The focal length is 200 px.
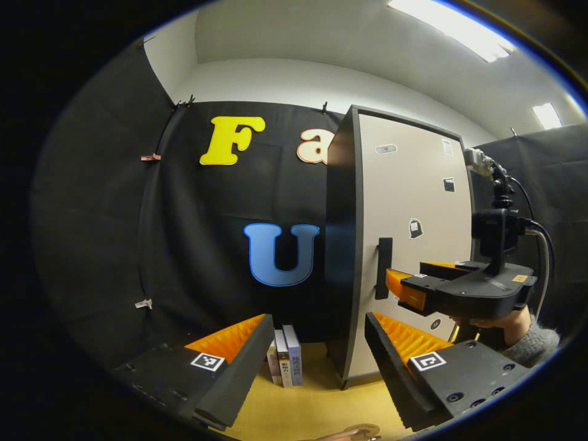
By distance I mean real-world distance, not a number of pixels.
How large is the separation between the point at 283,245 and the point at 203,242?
345mm

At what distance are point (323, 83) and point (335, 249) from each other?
131.8cm

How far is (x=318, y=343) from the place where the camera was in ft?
2.475

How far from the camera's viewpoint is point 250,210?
2.678 ft

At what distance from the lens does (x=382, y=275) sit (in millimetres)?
348

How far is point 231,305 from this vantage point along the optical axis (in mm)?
759

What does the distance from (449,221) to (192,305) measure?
103.0 centimetres

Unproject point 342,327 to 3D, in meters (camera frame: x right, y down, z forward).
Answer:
(0.116, 0.315, 0.426)

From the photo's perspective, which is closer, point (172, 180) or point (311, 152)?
point (172, 180)

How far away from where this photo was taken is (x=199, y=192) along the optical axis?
786mm

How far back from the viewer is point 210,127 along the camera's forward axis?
2.722ft

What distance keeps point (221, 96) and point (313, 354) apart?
1594 millimetres

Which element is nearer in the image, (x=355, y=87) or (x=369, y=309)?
(x=369, y=309)

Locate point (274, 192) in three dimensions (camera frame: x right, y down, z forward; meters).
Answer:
(-0.089, -0.141, 0.847)

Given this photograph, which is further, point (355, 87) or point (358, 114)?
point (355, 87)

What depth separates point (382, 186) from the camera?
0.386 meters

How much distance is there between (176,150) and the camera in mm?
774
